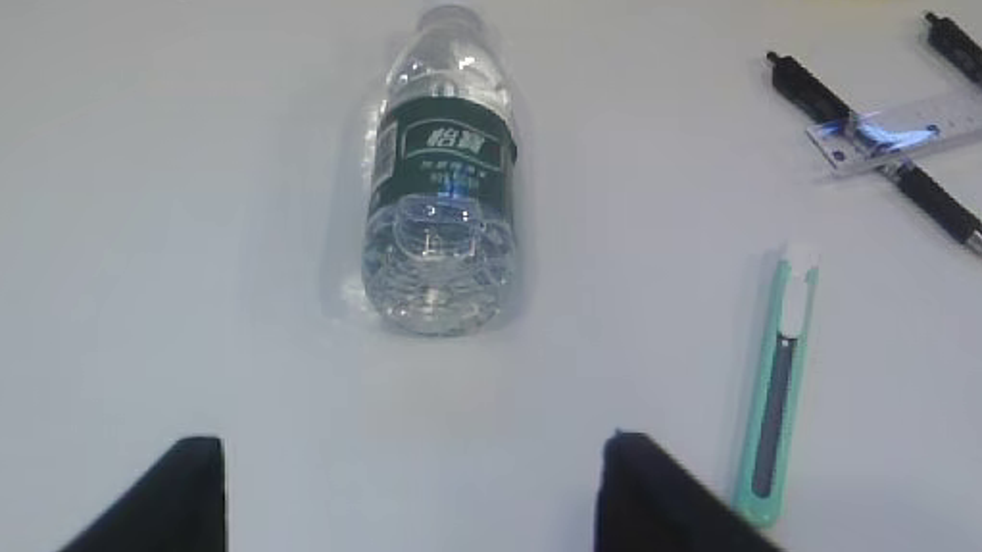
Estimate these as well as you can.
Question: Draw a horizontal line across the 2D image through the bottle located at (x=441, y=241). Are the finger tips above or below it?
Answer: below

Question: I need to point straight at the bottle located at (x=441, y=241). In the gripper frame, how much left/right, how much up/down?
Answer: 1.5 centimetres right and 5.3 centimetres down

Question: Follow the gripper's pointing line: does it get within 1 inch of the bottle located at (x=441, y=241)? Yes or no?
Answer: no

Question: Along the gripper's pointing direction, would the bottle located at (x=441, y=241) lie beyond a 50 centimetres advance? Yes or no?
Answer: no

